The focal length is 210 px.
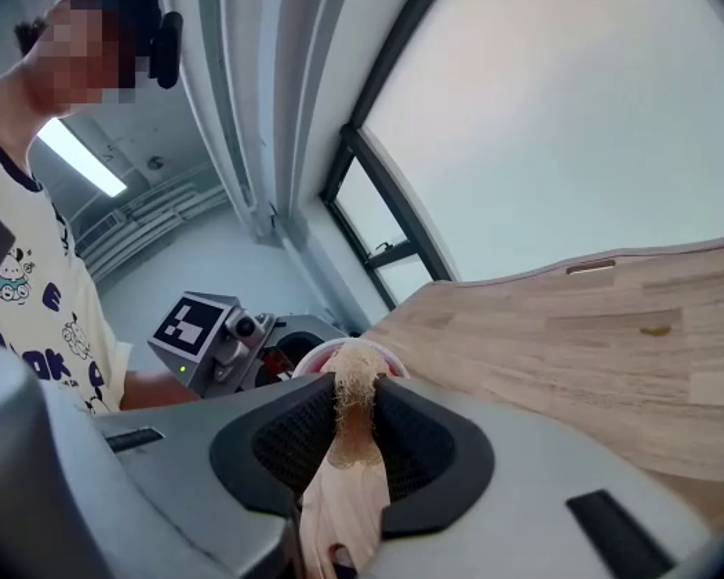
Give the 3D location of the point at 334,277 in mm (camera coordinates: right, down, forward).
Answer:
(-293, -122, 2189)

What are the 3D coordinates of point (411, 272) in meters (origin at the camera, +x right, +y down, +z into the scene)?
(0.377, -0.128, 1.552)

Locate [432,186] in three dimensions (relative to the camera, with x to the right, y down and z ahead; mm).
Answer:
(377, -539, 990)

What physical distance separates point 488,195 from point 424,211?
1.406ft

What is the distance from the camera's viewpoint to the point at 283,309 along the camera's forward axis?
265.8 centimetres

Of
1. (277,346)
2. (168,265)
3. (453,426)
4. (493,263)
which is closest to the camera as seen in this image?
(453,426)

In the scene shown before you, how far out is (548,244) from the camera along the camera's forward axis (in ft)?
2.200

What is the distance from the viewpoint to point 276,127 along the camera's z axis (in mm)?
1030

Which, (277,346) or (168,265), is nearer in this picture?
(277,346)

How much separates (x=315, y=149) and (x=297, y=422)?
1.457 metres

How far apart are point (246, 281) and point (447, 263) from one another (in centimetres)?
244.9

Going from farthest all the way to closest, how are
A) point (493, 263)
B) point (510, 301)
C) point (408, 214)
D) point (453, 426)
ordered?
point (408, 214)
point (493, 263)
point (510, 301)
point (453, 426)

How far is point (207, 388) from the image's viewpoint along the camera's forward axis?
0.497ft

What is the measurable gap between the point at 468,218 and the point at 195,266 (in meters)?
3.104

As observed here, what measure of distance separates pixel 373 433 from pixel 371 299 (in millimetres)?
1961

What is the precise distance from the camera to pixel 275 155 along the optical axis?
4.243 feet

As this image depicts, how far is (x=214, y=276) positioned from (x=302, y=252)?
4.151 feet

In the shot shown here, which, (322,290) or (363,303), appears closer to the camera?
(363,303)

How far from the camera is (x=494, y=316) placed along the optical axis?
44.9 centimetres

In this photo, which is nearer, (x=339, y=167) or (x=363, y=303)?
(x=339, y=167)

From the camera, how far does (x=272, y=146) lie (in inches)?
46.70

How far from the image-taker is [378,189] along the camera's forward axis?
46.75 inches

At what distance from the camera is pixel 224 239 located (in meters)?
2.473
